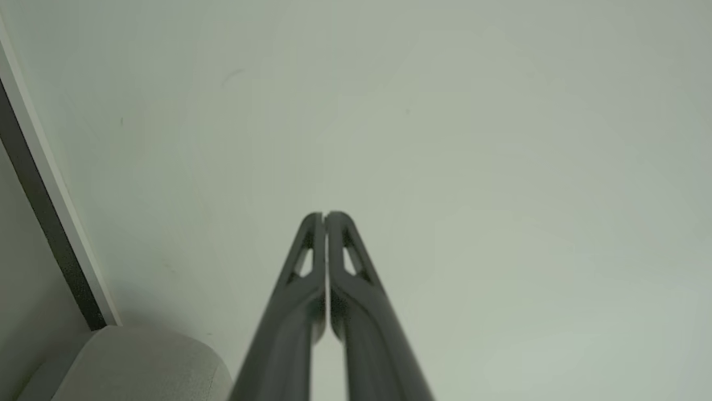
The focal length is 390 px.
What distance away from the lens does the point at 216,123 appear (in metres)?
0.554

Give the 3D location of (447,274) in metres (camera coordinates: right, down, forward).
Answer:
(0.166, 0.136, 0.741)

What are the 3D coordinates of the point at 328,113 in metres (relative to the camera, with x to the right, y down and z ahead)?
(-0.039, -0.124, 0.559)

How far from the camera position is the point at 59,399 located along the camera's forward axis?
54.0 cm

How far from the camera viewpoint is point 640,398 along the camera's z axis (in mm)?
986

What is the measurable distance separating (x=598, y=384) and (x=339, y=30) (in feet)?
3.193

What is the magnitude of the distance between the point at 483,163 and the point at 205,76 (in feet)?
1.400

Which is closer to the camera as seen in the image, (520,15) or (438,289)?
(520,15)

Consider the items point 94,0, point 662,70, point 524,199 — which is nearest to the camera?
point 94,0

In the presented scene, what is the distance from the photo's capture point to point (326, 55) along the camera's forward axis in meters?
0.515

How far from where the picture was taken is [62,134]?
1.787ft

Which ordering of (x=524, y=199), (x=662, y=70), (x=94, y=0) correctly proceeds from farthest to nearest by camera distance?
(x=524, y=199), (x=662, y=70), (x=94, y=0)

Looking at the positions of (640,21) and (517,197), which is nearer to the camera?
(640,21)

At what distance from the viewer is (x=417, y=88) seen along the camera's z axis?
550 millimetres

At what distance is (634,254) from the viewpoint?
0.727 m

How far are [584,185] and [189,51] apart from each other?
62.2 centimetres

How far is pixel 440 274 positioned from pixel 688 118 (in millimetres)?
436

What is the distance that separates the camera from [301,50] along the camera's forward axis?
1.671 feet

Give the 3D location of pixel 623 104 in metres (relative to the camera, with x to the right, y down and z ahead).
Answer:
(0.373, -0.135, 0.575)

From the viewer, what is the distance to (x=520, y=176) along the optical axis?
0.635m

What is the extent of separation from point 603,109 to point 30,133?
0.835 meters

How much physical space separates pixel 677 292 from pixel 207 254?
0.880 m
